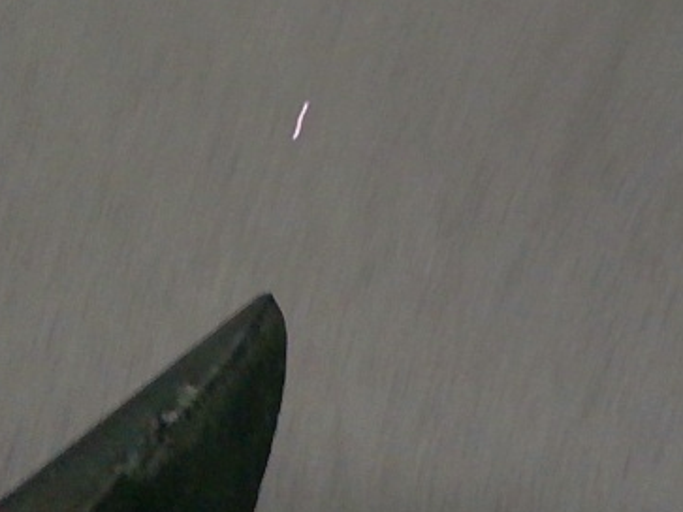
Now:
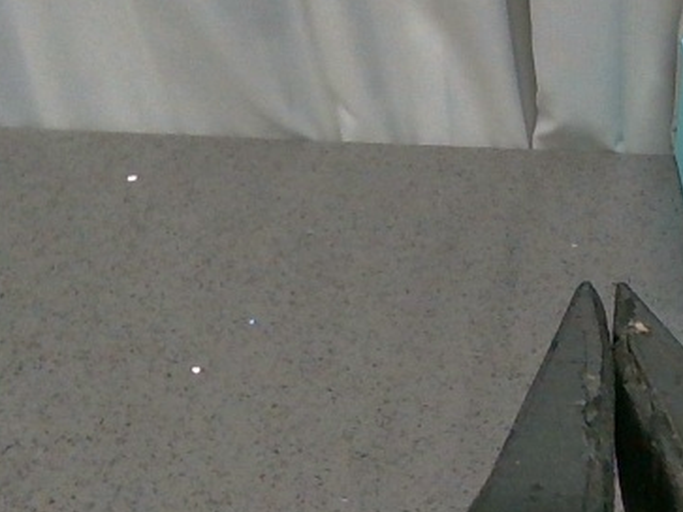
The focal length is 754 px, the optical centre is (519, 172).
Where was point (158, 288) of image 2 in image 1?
[266, 44]
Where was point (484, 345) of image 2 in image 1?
[576, 146]
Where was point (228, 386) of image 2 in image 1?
[326, 145]
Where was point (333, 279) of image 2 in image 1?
[435, 60]
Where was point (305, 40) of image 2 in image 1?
out of view
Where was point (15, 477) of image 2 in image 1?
[133, 192]
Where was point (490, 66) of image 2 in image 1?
out of view
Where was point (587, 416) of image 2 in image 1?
on the gripper
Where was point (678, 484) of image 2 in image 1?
on the gripper
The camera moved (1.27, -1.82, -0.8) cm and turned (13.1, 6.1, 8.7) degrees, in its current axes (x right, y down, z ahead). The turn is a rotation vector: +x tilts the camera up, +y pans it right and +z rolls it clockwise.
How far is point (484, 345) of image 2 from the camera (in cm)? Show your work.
In image 1: (576, 146)
Lens distortion: small
Corrected for the turn = (576, 146) rotated by (-13.1, -6.1, -8.7) degrees = (504, 317)
Shift in y = 317 - 345 = -28 px
Pixels from centre = 317 - 172 = 145 px
Depth = (focal length × move down - pixels from centre × move ahead) / shift = (754 × (-1.82) - 145 × (-0.8)) / (-28) = (-1372.28 - (-116)) / (-28) = -1256.28 / (-28) = 44.9 cm
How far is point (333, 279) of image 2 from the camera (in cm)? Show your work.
In image 1: (435, 60)
Lens distortion: small
Corrected for the turn = (435, 60) rotated by (-13.1, -6.1, -8.7) degrees = (350, 253)
Shift in y = 253 - 279 = -26 px
Pixels from centre = 253 - 172 = 81 px
Depth = (focal length × move down - pixels from centre × move ahead) / shift = (754 × (-1.82) - 81 × (-0.8)) / (-26) = (-1372.28 - (-64.8)) / (-26) = -1307.48 / (-26) = 50.3 cm
